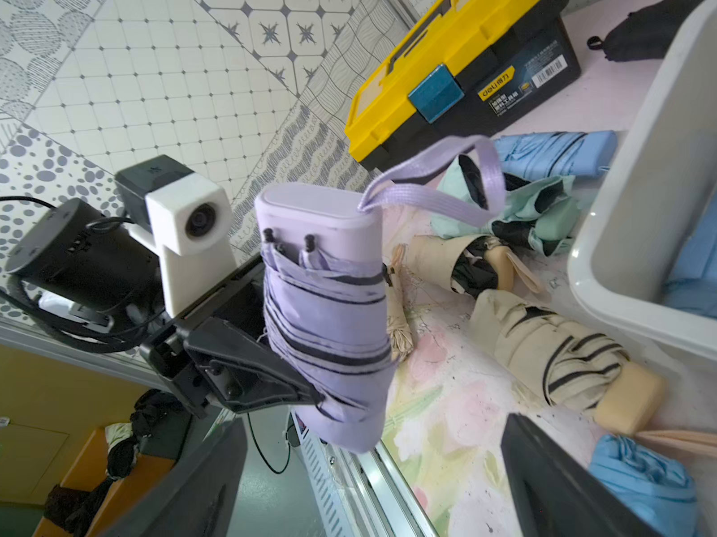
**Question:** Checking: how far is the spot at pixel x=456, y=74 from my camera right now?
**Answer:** 41.7 centimeters

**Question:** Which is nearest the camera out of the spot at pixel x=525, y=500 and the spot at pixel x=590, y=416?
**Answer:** the spot at pixel x=525, y=500

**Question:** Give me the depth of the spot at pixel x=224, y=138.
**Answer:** 66.1 centimeters

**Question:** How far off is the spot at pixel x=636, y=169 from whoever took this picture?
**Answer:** 16.7 centimeters

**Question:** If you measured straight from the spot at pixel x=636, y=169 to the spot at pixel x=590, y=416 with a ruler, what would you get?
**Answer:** 17.1 centimeters

